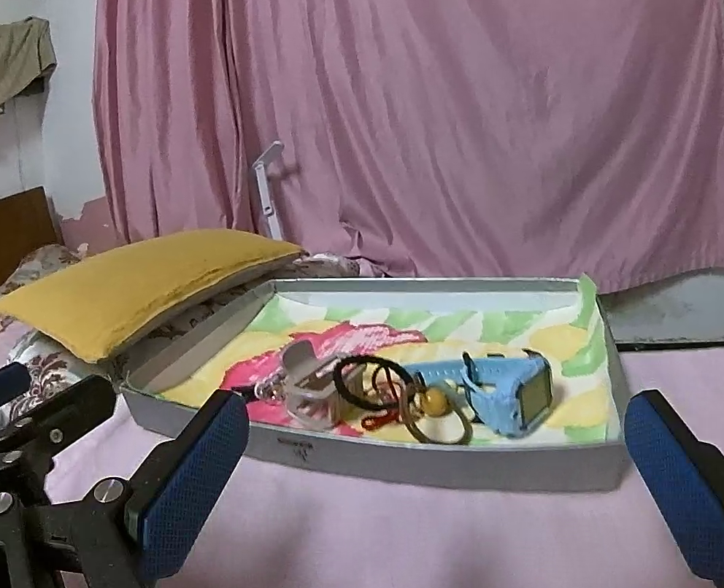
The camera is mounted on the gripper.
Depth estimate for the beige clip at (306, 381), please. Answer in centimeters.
approx. 30.1 cm
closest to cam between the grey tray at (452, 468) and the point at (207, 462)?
the point at (207, 462)
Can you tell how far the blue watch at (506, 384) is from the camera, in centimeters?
approx. 24.2 cm
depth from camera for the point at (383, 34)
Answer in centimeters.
approx. 120.9 cm
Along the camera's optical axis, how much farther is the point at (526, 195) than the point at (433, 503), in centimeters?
approx. 101.3 cm
